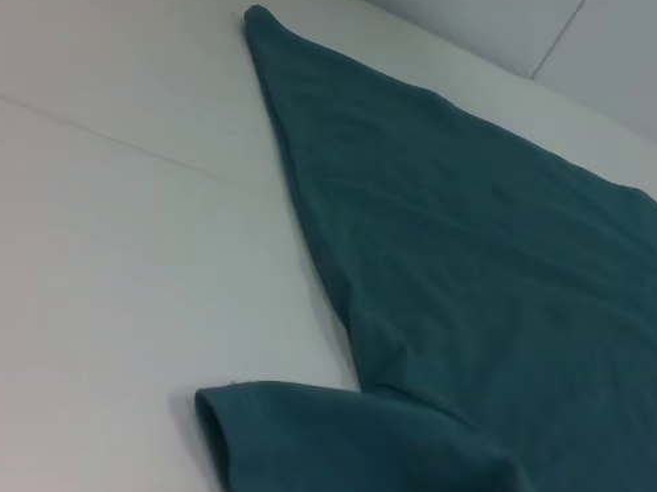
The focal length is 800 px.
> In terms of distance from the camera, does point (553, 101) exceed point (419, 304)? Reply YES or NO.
YES.
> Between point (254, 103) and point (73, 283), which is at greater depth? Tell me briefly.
The more distant is point (254, 103).
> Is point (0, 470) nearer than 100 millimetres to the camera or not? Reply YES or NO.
NO.
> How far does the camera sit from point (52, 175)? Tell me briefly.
The camera is 318 millimetres from point (52, 175).
